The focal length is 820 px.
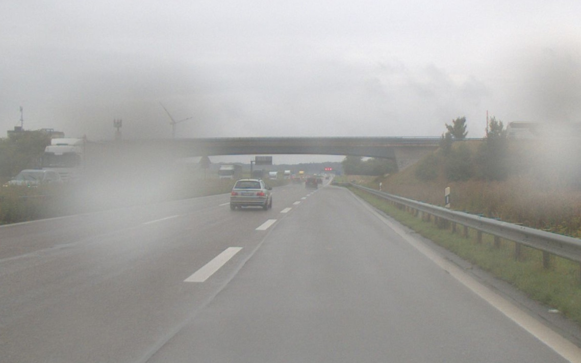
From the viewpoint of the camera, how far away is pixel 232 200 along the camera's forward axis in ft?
121

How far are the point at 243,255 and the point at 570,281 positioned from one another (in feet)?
21.5

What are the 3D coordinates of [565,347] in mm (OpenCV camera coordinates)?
(2565, 1479, 7562)

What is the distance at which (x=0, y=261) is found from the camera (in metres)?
14.7

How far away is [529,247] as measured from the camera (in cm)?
1549

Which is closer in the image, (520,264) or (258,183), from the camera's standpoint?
(520,264)

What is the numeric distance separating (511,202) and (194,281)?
2037 centimetres

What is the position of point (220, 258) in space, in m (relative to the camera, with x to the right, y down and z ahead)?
(-1.31, 1.39, 15.62)

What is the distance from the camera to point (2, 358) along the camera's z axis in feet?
22.7

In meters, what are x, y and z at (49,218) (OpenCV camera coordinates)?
(-8.47, 1.24, 29.61)

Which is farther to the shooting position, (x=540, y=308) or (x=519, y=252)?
(x=519, y=252)

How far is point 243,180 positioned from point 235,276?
24.6 m

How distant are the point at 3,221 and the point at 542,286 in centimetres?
1917

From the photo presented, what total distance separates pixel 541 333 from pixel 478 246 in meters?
9.90

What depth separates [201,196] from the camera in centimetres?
6388

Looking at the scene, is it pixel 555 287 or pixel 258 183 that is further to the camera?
pixel 258 183

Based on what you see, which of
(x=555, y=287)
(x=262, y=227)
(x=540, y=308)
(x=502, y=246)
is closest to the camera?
(x=540, y=308)

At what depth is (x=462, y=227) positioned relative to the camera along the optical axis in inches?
925

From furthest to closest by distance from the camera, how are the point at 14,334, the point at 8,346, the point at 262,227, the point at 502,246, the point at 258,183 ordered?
1. the point at 258,183
2. the point at 262,227
3. the point at 502,246
4. the point at 14,334
5. the point at 8,346

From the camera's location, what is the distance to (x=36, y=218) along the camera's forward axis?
94.4 feet

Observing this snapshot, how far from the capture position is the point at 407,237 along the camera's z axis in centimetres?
2331

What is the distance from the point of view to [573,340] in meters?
7.87

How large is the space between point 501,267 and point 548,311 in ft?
13.5
